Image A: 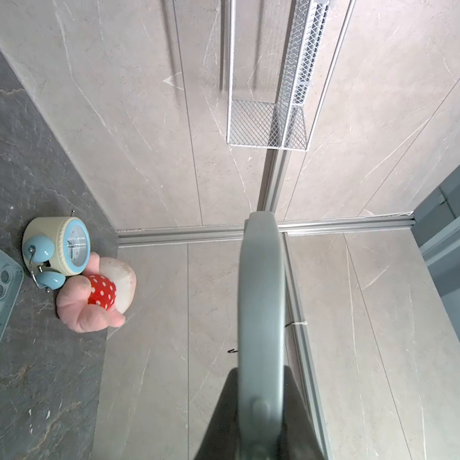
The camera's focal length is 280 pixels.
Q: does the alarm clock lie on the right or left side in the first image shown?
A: Left
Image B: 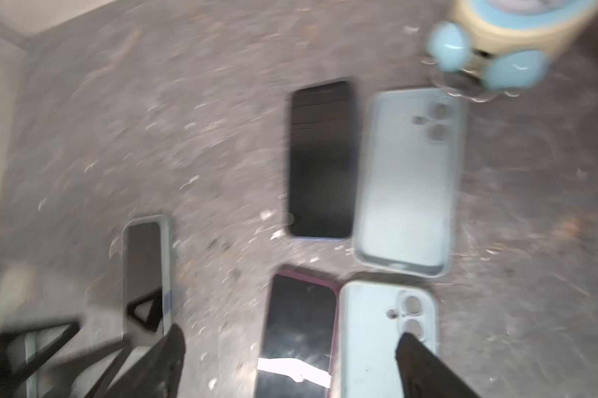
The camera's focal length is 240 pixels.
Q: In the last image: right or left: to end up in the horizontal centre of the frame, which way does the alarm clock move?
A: Left
